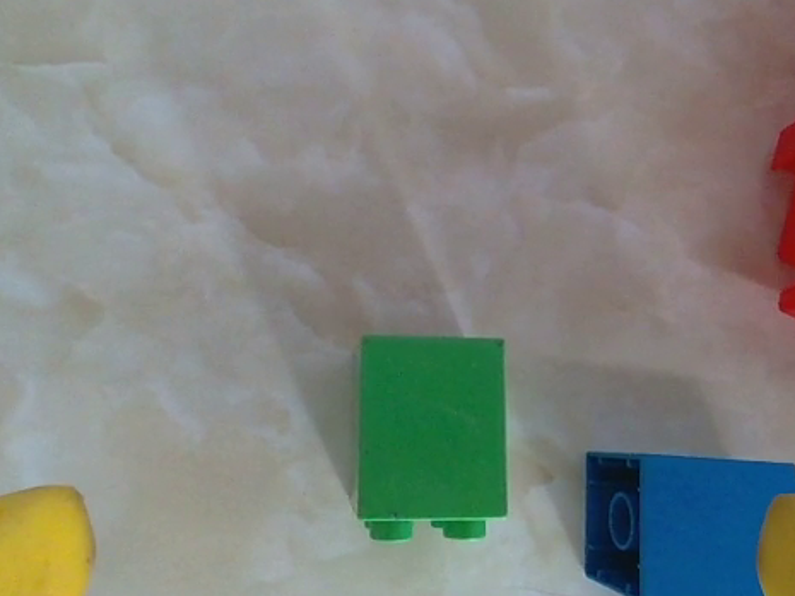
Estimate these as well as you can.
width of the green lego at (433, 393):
1.2in
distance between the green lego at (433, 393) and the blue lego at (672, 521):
2.3in
